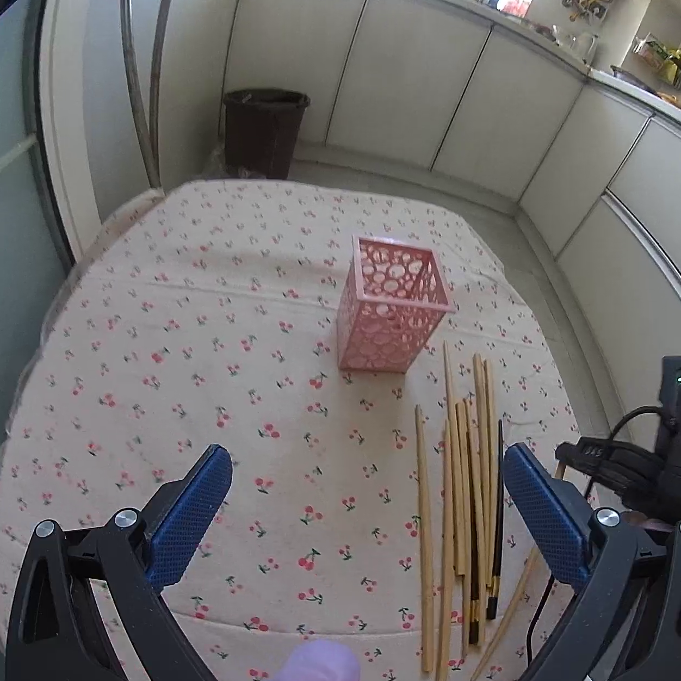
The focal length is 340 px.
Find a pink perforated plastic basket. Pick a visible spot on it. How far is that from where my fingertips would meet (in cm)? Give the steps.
Where the fingertips would meet: pixel (368, 442), depth ~ 13.1 cm
Pink perforated plastic basket: pixel (395, 300), depth ~ 24.1 cm
Ahead = object depth - fingertip depth = 24.1 - 13.1 = 11.0 cm
Right of the fingertips ~ 1.9 cm
Down from the fingertips ~ -7.4 cm
Straight-line distance = sqrt(ahead**2 + right**2 + down**2) = sqrt(11.0**2 + 1.9**2 + (-7.4)**2) = 13.4 cm
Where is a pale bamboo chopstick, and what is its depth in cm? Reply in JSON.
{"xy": [428, 634], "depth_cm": 18.7}
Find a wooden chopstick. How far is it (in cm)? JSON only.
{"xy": [449, 379], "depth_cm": 33.4}
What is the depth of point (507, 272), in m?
1.001
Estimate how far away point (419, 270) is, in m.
0.299
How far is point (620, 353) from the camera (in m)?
0.697
